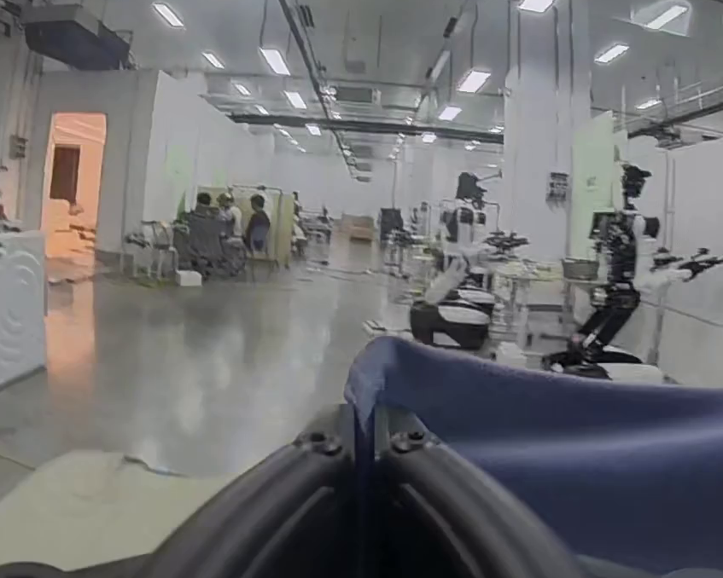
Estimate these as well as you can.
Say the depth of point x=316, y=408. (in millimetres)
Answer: 2874 millimetres
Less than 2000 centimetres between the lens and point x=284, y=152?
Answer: yes
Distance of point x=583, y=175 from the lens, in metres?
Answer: 4.307 metres
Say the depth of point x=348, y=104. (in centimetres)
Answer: 854.6 centimetres
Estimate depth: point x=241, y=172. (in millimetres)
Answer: 8147 millimetres
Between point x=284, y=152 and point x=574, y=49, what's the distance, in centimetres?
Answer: 508.7 centimetres
